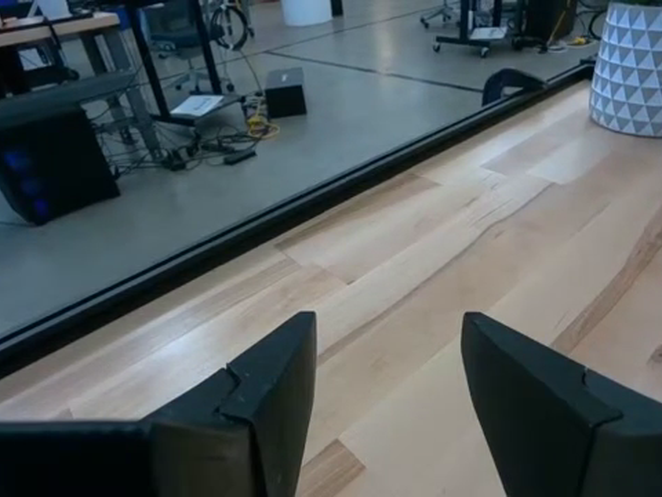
excess range of point (396, 68) relative to point (613, 224): 363.2 cm.
point (495, 402) depth: 8.5 cm.
closer: point (597, 176) or point (597, 228): Point (597, 228).
d(point (396, 68), point (613, 224)): 398.1 cm.
straight-line distance point (175, 37) to point (597, 228): 362.5 cm.
distance camera to point (175, 37): 333.7 cm.
point (447, 108) / point (495, 402) distance: 321.5 cm.
